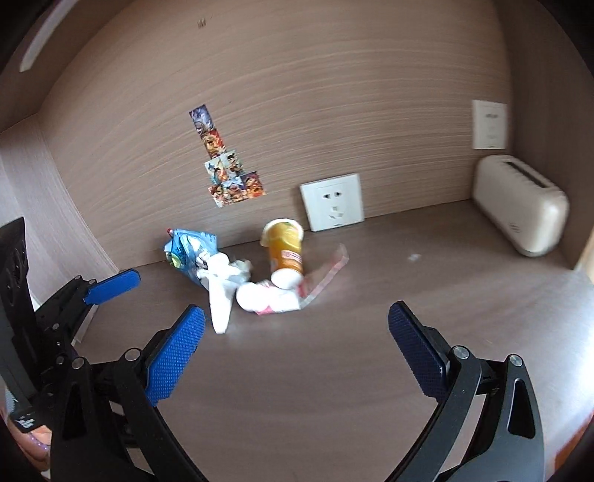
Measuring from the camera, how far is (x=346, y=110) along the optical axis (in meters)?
0.258

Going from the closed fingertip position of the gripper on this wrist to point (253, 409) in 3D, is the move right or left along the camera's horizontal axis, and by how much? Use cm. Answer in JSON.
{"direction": "left", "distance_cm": 4.3}

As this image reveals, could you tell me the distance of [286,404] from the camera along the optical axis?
17.7 cm

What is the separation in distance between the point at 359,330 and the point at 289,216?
0.702ft

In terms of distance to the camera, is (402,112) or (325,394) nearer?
(325,394)

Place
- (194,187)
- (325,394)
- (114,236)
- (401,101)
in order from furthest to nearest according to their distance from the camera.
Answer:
(114,236) → (194,187) → (401,101) → (325,394)

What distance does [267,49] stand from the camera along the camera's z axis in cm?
20.6

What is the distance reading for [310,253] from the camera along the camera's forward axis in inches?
13.23

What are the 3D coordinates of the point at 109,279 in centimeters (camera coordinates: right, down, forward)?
(-16.6, 3.2, 14.9)

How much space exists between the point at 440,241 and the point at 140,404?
1.149 ft

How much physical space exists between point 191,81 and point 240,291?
0.939 feet

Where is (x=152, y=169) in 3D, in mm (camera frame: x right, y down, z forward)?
(-239, -122, 307)

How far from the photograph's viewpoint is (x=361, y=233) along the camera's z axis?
1.118 ft

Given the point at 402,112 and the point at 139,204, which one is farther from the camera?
the point at 139,204

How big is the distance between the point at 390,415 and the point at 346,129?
1.087ft

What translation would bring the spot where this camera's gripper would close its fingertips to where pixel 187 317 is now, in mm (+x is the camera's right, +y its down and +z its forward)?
(-53, -2, -35)

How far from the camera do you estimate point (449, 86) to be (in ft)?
0.698

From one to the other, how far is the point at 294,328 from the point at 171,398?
0.589ft

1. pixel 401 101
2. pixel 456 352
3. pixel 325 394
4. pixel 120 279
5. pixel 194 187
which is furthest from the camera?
pixel 194 187

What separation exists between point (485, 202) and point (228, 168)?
415 mm

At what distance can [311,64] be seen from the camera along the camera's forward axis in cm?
21.9

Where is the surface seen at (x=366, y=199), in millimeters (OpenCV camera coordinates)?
(109, -69, 342)

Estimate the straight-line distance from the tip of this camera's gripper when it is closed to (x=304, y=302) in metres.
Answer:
0.141

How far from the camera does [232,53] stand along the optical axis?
206 mm

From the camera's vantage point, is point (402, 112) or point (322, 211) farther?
point (322, 211)

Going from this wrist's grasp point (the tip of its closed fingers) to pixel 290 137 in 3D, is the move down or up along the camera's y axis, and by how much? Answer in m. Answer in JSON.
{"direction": "up", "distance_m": 0.181}

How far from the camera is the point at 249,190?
0.337 meters
